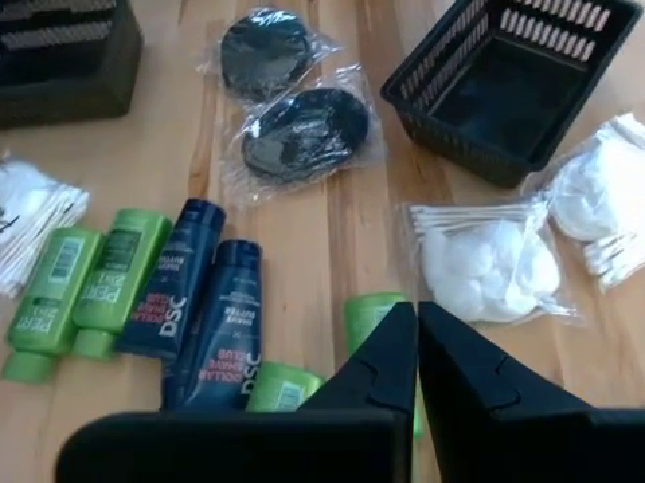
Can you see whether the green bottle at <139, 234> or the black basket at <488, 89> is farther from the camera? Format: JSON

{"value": "black basket"}

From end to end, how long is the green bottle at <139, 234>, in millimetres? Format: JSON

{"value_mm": 95}

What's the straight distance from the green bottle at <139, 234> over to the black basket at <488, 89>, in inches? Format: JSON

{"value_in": 10.6}

